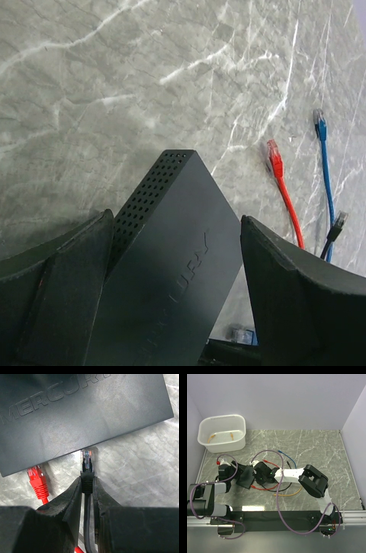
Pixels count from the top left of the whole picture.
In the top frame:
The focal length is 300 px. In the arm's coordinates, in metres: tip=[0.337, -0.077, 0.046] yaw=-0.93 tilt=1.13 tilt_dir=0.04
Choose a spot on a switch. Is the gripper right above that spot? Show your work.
Switch: at (174, 259)
Spot straight below the gripper: (162, 218)
Gap right in the image ≈ 0.008 m
Gap up in the image ≈ -0.023 m
Image right, in the arm's axes = (cos(yaw), sin(yaw)) = (cos(-0.93), sin(-0.93)) = (0.598, -0.802)
Image up, in the arm's axes = (-sin(yaw), cos(yaw)) = (0.802, 0.598)
Move = gap right × image right + gap up × image up = 0.008 × (0.598, -0.802) + (-0.023) × (0.802, 0.598) = (-0.014, -0.020) m
New position = tip + move = (0.337, -0.077) + (-0.014, -0.020) = (0.323, -0.097) m
Distance to move = √((-0.014)² + (-0.020)²) = 0.024 m
Lined up (within 0.02 m)? 0.024 ≥ 0.02, so no
